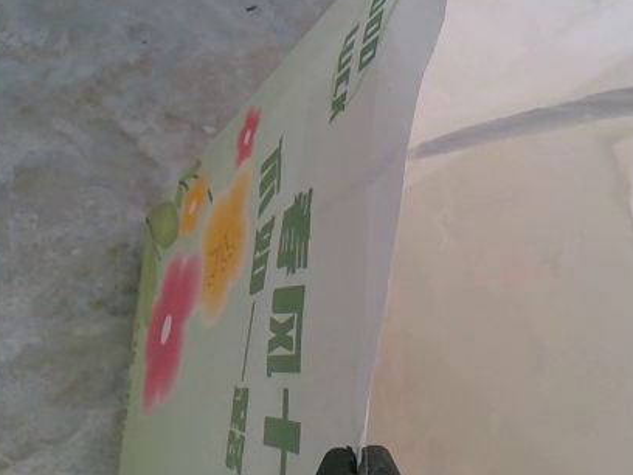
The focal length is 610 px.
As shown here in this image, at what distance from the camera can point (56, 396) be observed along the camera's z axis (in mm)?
312

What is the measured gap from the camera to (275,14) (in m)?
0.478

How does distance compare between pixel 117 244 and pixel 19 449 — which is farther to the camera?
pixel 117 244

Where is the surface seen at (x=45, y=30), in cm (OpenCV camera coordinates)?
(-16.4, -12.5, 38.3)

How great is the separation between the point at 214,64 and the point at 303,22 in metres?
0.095

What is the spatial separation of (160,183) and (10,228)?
0.291 ft

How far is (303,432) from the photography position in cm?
8.0

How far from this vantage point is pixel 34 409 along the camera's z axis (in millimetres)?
306

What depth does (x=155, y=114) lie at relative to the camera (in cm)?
39.8

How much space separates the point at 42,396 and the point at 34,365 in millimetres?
16

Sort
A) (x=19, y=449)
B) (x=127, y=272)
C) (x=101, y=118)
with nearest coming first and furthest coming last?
(x=19, y=449) < (x=127, y=272) < (x=101, y=118)

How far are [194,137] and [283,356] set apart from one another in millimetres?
332

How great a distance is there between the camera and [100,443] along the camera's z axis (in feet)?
1.027

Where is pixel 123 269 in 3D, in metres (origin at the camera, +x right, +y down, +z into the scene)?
(-0.110, 0.018, 0.352)

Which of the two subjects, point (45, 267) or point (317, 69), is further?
point (45, 267)

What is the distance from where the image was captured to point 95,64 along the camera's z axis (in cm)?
39.1

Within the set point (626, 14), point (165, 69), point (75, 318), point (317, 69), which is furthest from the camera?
point (165, 69)

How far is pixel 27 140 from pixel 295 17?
9.09 inches

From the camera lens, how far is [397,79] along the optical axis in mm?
79

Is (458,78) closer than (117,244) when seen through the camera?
Yes

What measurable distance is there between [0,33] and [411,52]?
0.363 m

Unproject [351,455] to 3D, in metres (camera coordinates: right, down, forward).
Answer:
(0.005, 0.032, 0.086)

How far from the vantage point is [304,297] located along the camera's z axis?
0.293 feet
